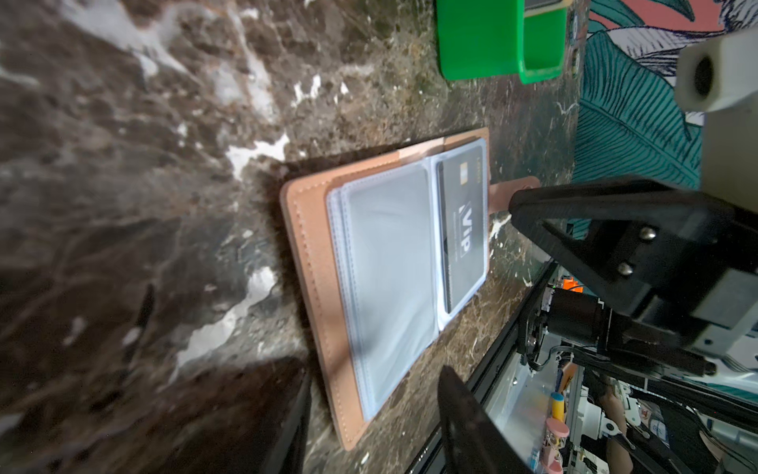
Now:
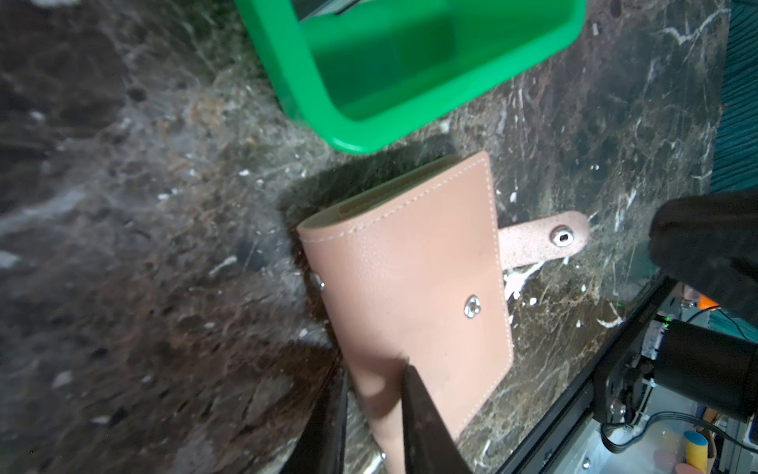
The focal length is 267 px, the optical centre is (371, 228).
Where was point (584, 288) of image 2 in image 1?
[519, 250]
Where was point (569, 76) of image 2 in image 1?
[525, 108]
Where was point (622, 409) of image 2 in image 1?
[534, 341]
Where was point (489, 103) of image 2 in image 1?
[498, 106]
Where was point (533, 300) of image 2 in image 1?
[501, 244]
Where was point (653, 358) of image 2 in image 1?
[547, 311]
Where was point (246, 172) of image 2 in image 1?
[421, 92]
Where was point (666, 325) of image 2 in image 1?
[553, 290]
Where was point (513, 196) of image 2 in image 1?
[500, 168]
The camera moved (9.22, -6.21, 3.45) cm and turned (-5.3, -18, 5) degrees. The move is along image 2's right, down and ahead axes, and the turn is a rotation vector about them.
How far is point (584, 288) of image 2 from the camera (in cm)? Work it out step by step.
Same point in image 1: (519, 250)
Lens distortion: small
With the camera's turn undone = (519, 250) rotated by (5.3, 18, -5) degrees = (658, 207)
Shift in y = 207 - 288 = -81 px
Pixels from centre = 207 - 228 = -21 px
Depth = (focal length × move down - pixels from centre × move ahead) / shift = (267 × (-6.21) - (-21) × 3.45) / (-81) = (-1658.07 - (-72.45)) / (-81) = -1585.62 / (-81) = 19.6 cm
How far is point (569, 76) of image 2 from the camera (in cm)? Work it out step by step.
Same point in image 1: (525, 108)
Lens distortion: small, but non-square pixels can throw off triangulation
Depth by eye ≈ 15.2 cm
